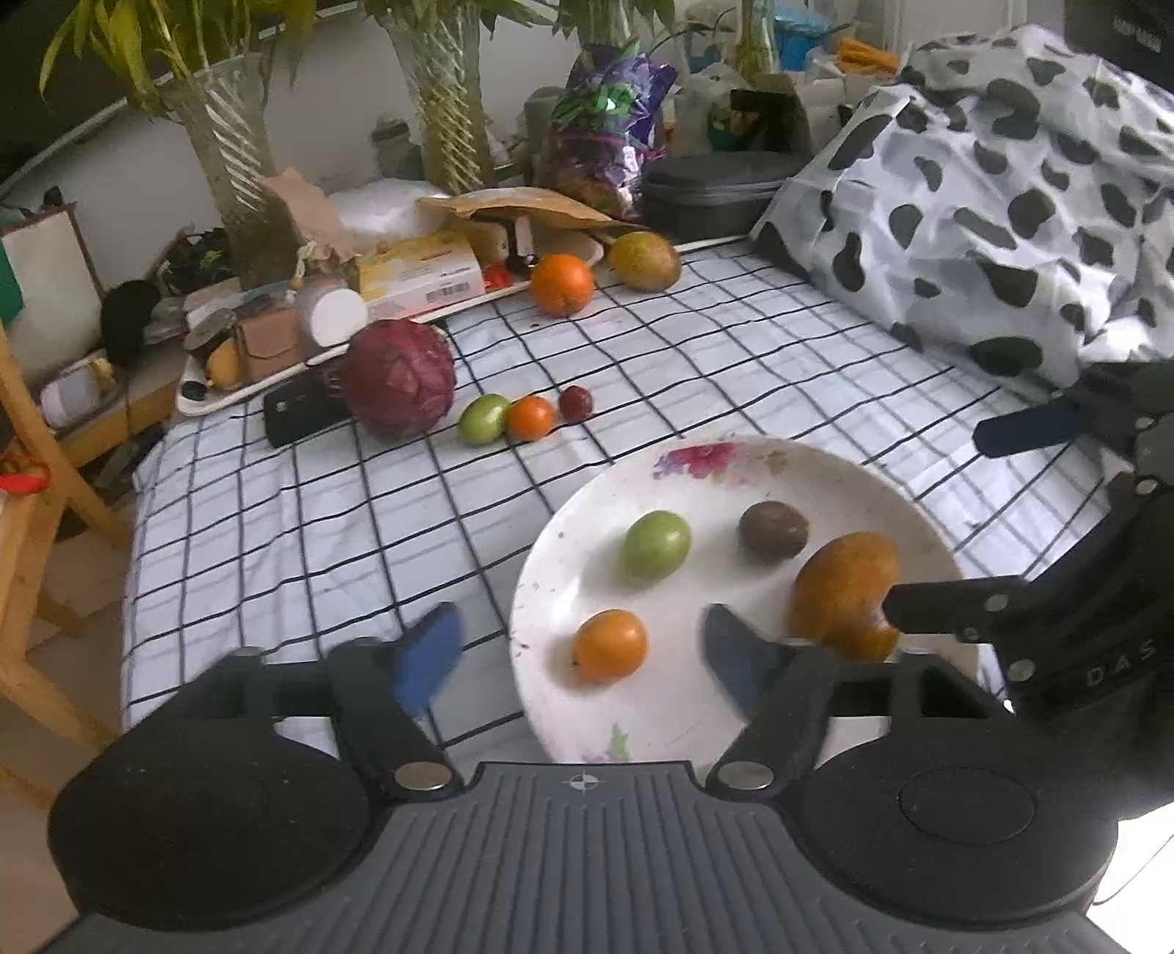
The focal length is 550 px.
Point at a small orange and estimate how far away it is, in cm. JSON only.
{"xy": [609, 650], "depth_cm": 20.7}
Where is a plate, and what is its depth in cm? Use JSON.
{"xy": [670, 710], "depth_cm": 21.0}
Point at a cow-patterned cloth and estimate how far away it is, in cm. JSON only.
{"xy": [988, 207], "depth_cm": 39.8}
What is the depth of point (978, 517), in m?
0.262
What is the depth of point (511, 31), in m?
0.792
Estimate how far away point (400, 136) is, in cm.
74.5
